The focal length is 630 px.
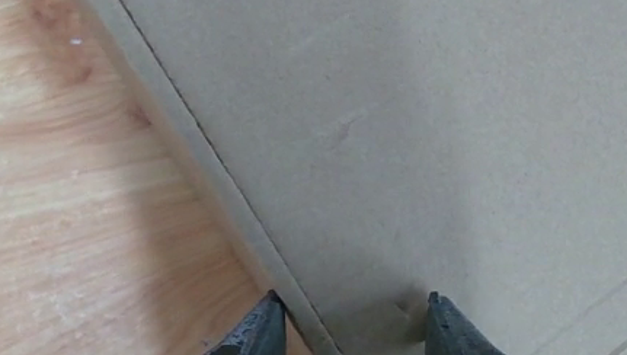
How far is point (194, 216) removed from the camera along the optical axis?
0.639ft

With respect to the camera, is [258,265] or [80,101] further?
[80,101]

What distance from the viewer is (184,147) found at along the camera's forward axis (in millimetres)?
146

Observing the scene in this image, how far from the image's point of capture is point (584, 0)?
6.56 inches

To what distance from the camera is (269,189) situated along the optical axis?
5.77 inches

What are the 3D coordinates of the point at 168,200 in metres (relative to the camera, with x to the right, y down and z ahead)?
(-0.043, 0.007, 0.193)

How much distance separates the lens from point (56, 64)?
0.189m

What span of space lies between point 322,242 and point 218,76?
0.044 meters

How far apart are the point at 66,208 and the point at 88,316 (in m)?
0.032

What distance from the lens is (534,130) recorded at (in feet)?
0.532

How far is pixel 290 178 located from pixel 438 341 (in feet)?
0.172

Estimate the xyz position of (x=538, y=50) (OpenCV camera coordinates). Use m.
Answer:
(0.059, -0.033, 0.163)

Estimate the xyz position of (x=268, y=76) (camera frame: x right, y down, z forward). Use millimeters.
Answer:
(-10, -23, 148)

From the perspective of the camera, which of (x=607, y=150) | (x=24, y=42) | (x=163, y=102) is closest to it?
(x=163, y=102)

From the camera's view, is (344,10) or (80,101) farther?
(80,101)

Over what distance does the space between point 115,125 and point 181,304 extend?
0.185ft

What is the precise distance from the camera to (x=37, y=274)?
0.184 m

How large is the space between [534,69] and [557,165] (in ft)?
0.085

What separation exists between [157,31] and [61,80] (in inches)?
2.36

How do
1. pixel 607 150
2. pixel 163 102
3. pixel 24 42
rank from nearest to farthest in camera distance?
pixel 163 102 → pixel 607 150 → pixel 24 42

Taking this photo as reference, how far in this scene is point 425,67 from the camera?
6.16 inches

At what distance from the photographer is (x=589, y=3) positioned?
167 millimetres

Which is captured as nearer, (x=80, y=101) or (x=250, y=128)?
(x=250, y=128)
